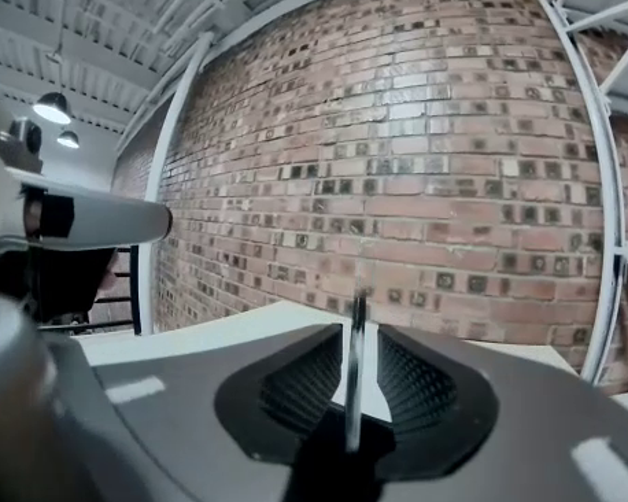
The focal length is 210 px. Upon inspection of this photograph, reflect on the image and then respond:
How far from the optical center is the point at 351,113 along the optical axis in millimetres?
589

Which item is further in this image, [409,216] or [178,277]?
[178,277]

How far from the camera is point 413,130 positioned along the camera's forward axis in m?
0.479

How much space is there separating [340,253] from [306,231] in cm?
14.4

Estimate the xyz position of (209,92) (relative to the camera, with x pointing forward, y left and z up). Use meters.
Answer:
(1.208, 0.815, 1.082)

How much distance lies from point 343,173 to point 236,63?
4.106 feet

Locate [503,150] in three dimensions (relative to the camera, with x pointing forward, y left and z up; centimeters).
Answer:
(34.4, -47.3, 24.8)

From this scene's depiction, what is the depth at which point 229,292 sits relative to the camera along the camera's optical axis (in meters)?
0.924

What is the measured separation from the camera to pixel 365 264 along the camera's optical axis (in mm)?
570

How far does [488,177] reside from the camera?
37.4 cm

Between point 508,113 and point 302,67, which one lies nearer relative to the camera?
point 508,113

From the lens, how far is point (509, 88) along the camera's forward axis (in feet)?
1.000

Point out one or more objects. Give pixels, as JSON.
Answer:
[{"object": "thin dark marker", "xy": [353, 362]}]

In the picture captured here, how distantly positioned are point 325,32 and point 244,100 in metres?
0.538

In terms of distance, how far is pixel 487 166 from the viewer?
14.70 inches

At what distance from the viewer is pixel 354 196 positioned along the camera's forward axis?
0.586 metres

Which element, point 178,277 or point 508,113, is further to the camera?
point 178,277

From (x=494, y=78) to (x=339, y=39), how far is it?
2.197ft
